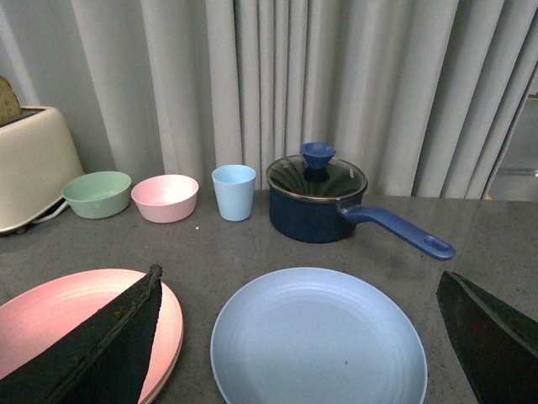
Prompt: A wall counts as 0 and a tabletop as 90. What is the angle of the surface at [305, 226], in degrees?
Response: 9

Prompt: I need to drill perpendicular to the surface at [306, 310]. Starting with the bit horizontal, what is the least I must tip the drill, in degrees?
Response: 88

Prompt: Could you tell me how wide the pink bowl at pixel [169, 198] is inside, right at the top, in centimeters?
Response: 11.2

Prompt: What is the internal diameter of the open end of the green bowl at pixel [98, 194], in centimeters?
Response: 11.0

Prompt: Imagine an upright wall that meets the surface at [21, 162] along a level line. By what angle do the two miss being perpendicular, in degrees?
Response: 88

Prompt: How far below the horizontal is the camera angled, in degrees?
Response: 29

